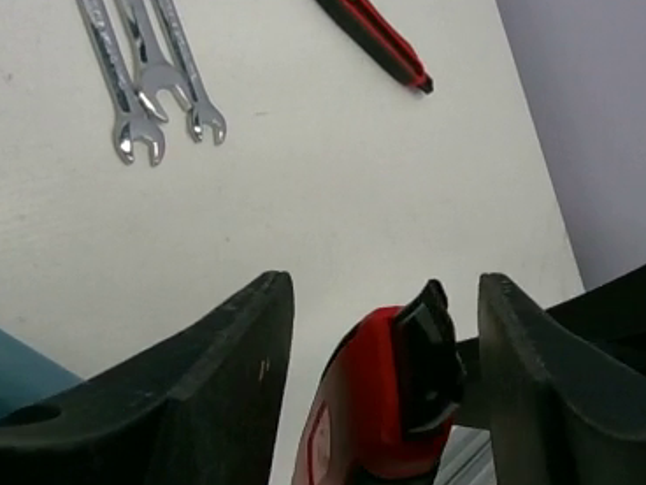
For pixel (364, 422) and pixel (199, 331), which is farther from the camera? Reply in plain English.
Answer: I'd go with pixel (364, 422).
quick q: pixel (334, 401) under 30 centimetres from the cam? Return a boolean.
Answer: true
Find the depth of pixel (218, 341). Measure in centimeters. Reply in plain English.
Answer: Approximately 10.5 centimetres.
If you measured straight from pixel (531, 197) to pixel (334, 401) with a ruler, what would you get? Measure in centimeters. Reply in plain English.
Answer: It comes to 59.7 centimetres.
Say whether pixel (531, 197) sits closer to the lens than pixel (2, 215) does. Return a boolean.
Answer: false
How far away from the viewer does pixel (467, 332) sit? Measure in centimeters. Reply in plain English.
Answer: Around 58.8 centimetres.
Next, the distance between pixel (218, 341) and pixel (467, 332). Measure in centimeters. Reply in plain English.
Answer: Around 50.7 centimetres, point to point.
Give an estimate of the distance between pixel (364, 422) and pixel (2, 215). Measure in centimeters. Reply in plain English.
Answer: It's about 24.7 centimetres.
